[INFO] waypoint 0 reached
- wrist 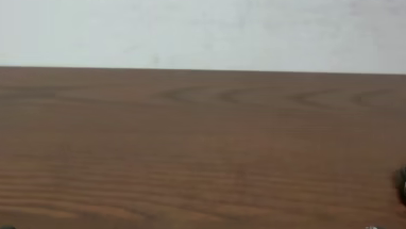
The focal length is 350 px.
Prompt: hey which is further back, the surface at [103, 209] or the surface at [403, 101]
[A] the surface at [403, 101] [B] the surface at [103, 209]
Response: A

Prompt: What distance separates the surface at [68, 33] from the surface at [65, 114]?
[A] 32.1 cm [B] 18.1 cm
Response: B

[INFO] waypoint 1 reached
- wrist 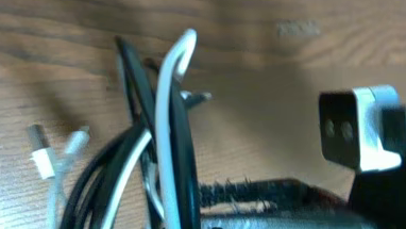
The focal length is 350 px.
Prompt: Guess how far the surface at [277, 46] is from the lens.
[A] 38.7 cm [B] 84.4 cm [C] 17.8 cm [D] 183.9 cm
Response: A

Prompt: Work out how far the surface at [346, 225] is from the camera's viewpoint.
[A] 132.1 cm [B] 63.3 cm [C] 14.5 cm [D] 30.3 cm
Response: C

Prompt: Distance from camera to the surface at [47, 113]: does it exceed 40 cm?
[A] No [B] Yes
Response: A

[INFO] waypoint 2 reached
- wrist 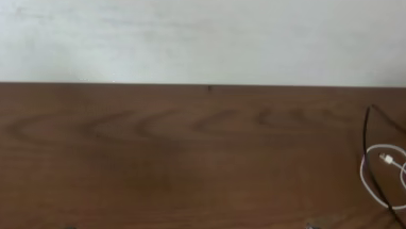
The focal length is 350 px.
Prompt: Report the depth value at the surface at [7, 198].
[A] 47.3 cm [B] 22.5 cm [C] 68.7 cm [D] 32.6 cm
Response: A

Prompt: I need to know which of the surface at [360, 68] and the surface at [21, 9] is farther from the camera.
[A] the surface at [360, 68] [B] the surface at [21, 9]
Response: A

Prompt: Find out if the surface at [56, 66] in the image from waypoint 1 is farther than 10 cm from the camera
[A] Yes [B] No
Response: A

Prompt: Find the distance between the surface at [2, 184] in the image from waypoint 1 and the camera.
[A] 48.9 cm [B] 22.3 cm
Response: B

